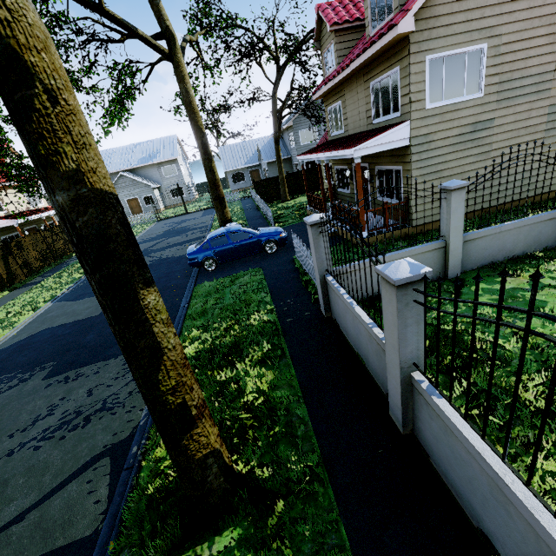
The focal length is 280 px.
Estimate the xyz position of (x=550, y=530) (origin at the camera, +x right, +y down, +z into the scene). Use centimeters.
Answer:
(189, 175, 193)

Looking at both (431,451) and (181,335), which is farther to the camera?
(181,335)

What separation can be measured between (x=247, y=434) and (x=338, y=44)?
611 inches

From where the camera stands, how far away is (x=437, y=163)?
9562 mm

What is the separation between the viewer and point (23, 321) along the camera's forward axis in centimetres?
1140

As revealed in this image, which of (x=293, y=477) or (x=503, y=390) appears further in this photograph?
(x=503, y=390)

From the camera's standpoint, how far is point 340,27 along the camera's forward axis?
1206 centimetres

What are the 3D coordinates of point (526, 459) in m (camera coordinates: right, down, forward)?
(2.93, 2.13, 3.28)

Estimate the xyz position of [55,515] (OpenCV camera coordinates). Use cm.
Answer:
(-320, 342, 400)

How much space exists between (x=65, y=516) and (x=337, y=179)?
1691 cm

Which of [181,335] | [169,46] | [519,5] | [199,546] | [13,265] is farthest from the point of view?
[13,265]

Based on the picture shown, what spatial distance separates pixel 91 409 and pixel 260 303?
15.3ft

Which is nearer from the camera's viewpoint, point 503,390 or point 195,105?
point 503,390

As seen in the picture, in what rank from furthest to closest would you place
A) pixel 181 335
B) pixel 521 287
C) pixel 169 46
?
pixel 169 46 → pixel 181 335 → pixel 521 287

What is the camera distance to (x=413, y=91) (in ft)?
28.2

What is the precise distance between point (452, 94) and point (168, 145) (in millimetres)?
39761

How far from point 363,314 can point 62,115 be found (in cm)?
444

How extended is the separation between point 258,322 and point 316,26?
581 inches

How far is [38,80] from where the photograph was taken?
191 cm

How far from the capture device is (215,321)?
7.79m

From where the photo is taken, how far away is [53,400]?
6.36 m

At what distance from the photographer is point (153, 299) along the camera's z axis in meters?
2.65

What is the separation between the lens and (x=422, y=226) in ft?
34.0
